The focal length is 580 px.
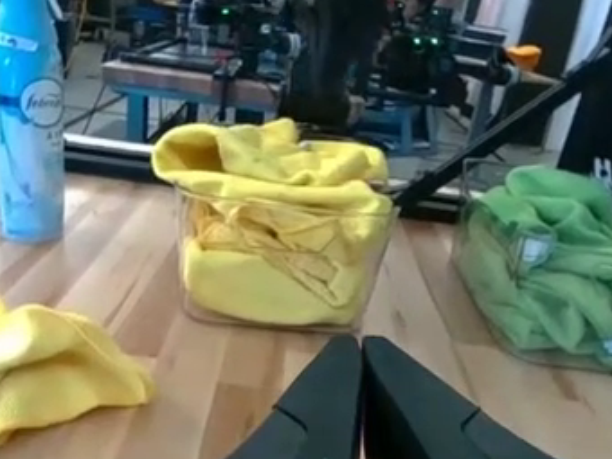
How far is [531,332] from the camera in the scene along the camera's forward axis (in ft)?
1.576

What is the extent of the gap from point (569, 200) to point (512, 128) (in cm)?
23.6

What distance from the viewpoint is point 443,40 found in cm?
189.3

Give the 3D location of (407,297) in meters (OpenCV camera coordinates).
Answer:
(0.095, 0.064, 0.542)

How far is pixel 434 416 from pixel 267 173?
1.330 feet

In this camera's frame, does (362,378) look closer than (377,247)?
Yes

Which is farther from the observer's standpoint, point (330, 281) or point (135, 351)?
point (330, 281)

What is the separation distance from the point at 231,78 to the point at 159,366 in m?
1.542

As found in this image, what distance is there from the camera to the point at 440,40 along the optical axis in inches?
74.84

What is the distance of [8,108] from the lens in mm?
496

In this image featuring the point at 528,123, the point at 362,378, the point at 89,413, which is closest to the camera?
the point at 362,378

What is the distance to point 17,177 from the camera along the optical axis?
0.518 m

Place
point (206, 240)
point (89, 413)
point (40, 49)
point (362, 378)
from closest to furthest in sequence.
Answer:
1. point (362, 378)
2. point (89, 413)
3. point (206, 240)
4. point (40, 49)

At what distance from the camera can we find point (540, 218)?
1.693ft

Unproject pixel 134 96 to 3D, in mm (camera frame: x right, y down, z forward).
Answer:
(-535, -413, 1848)

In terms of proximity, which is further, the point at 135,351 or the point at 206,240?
the point at 206,240

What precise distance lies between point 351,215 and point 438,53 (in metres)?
1.593

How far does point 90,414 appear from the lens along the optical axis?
0.337 metres

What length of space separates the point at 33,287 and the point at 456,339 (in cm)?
34.9

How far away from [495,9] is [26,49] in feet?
15.050

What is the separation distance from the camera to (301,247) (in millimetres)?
441

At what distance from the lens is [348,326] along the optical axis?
0.477 m

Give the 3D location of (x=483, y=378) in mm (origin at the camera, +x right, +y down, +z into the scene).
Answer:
(134, 113, 433)
